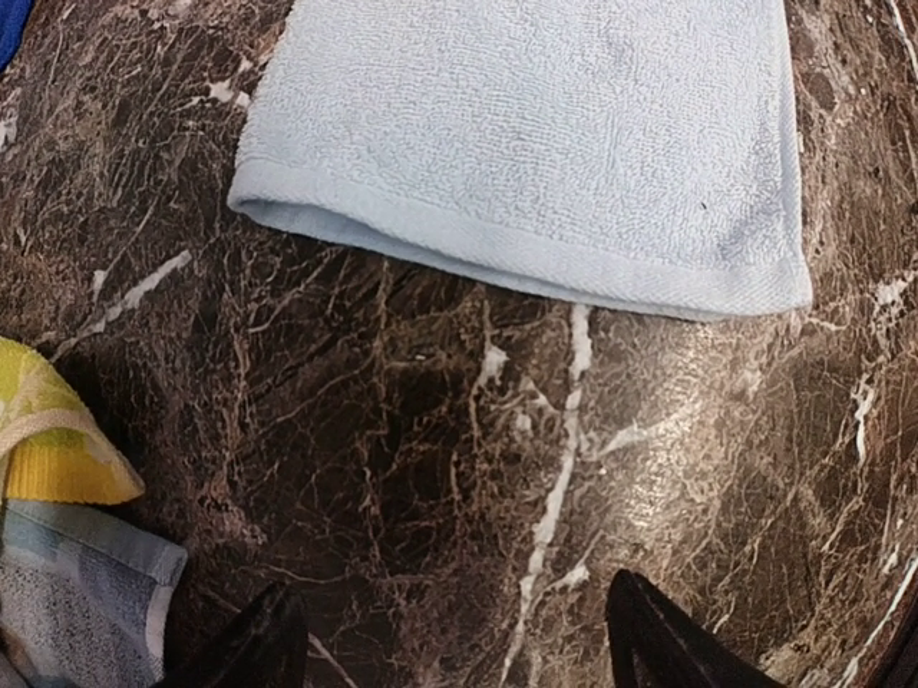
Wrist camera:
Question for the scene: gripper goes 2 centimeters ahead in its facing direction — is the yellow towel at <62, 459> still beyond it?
Yes
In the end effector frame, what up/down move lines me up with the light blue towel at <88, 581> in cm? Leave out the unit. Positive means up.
-3.6
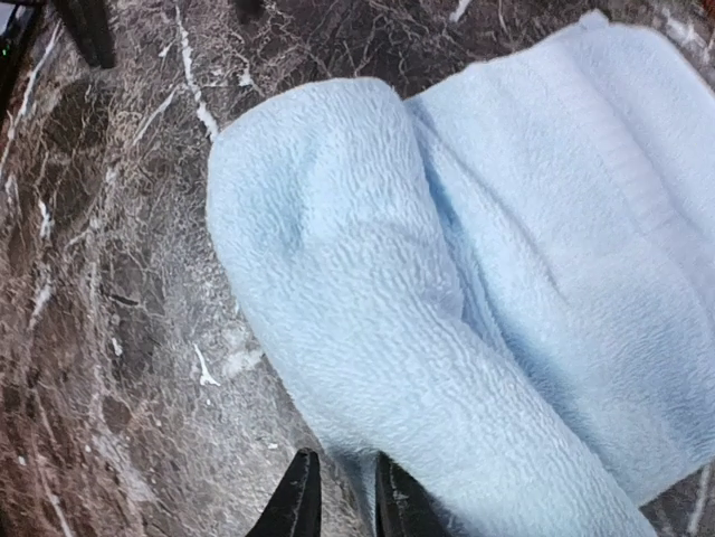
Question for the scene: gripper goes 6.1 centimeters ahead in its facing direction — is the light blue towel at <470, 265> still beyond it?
No
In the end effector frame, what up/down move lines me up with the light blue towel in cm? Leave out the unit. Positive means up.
+4.5
